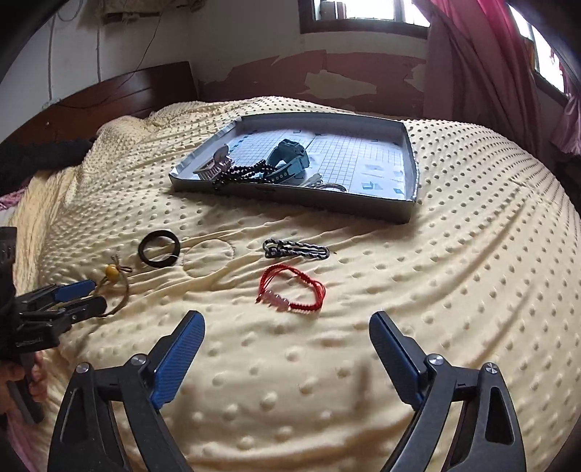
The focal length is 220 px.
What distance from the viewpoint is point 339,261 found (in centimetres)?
18.2

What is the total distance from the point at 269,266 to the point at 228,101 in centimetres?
150.1

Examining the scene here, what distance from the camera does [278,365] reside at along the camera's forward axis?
4.58 inches

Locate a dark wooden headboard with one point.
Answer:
[120,93]

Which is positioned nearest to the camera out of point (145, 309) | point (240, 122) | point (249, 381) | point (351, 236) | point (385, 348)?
point (385, 348)

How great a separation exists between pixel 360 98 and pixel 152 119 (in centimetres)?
100.3

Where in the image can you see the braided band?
(296, 249)

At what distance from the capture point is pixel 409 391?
0.062m

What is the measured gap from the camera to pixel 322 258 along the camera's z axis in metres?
0.190

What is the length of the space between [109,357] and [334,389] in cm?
17.0

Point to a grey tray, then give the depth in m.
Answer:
(298, 198), 0.237 m

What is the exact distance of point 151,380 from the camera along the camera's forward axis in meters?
0.062

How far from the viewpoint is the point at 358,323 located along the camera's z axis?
0.427 feet

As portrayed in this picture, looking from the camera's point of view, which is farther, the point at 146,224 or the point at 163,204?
the point at 163,204

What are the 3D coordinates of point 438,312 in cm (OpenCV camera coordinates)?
(10.5, 4.1, 12.6)

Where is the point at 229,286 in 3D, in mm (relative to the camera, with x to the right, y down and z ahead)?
(-48, 28, 181)

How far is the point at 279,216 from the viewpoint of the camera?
23.6 cm

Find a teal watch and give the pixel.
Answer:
[289, 163]

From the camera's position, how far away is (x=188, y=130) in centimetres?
49.8

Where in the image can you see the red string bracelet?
(291, 289)

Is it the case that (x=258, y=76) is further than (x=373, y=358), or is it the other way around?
(x=258, y=76)

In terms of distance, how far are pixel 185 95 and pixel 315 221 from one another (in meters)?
1.590
